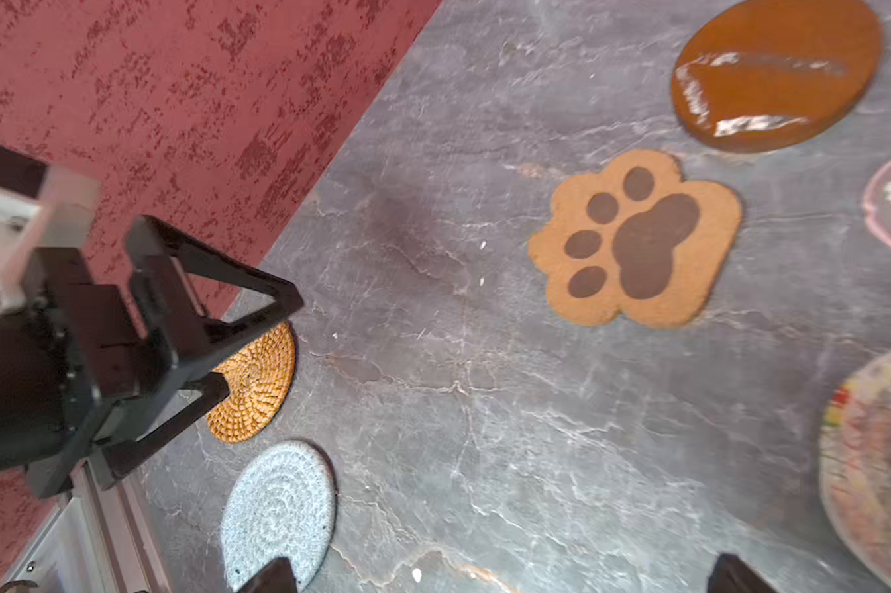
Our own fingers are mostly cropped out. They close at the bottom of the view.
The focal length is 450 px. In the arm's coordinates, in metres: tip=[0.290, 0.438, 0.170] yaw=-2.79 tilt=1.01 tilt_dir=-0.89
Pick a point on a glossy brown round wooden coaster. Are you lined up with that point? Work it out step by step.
Glossy brown round wooden coaster: pixel (774, 68)
Where the gripper would land if it went straight down: (636, 574)
Error right in the image ≈ 0.122 m
Error up in the image ≈ 0.251 m
Image right, in the arm's axes = (cos(yaw), sin(yaw)) = (cos(-2.79), sin(-2.79)) = (-0.939, -0.344)
Image up, in the arm's axes = (-sin(yaw), cos(yaw)) = (0.344, -0.939)
Move = error right × image right + error up × image up = 0.122 × (-0.939, -0.344) + 0.251 × (0.344, -0.939) = (-0.028, -0.278) m
Goal = tip + move = (0.290, 0.438) + (-0.028, -0.278) = (0.262, 0.160) m
Distance to move = √((-0.028)² + (-0.278)²) = 0.279 m
Lined up (within 0.02 m)? 0.279 ≥ 0.02, so no
